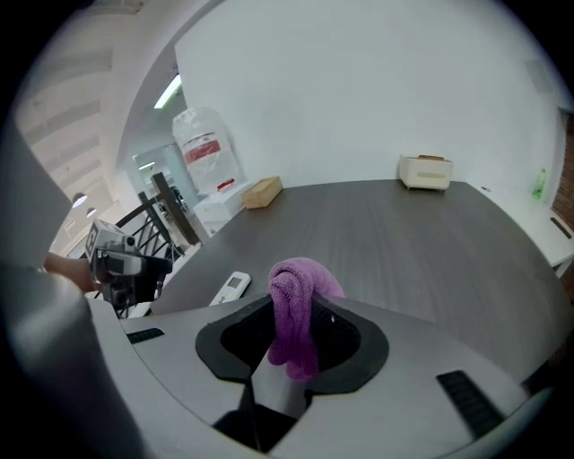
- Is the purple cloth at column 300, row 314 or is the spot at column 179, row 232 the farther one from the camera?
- The spot at column 179, row 232.
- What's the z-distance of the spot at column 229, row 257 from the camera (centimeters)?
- 37.4 cm.
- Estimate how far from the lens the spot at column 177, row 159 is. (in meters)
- 3.025 m.
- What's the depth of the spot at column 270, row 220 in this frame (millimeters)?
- 501 mm.
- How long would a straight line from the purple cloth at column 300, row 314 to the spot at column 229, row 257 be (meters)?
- 0.343 m.
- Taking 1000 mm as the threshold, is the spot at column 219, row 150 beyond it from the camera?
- No.
